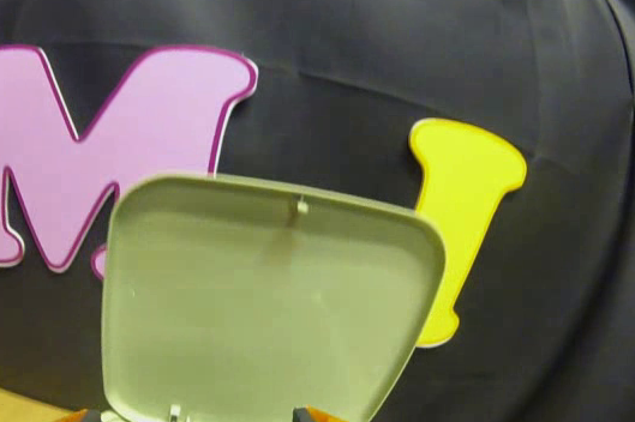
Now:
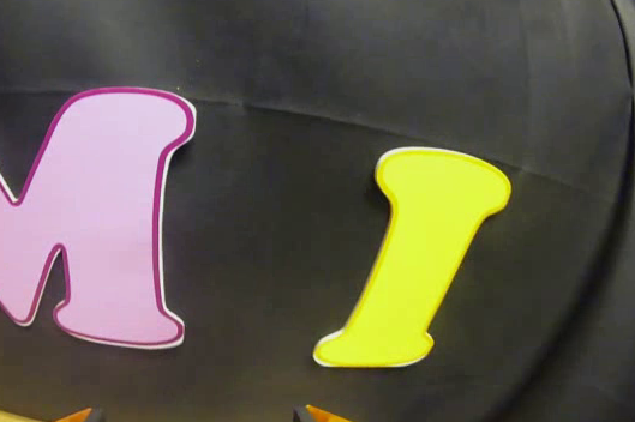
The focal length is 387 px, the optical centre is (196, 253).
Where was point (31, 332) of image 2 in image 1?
[61, 283]
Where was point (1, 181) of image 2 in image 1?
[69, 119]
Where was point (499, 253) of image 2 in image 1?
[518, 236]
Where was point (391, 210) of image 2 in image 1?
[423, 175]
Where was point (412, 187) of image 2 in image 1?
[441, 155]
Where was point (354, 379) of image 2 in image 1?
hidden
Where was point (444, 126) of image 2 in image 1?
[469, 107]
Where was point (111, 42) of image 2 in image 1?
[187, 12]
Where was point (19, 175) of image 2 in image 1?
[87, 115]
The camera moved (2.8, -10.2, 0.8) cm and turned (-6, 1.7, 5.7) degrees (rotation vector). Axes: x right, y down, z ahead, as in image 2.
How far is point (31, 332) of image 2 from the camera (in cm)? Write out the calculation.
In image 1: (61, 283)
Lens distortion: too large to triangulate
Depth ≈ 44.4 cm
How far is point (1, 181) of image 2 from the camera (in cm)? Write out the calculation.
In image 1: (69, 119)
Lens distortion: too large to triangulate
Depth ≈ 34.5 cm
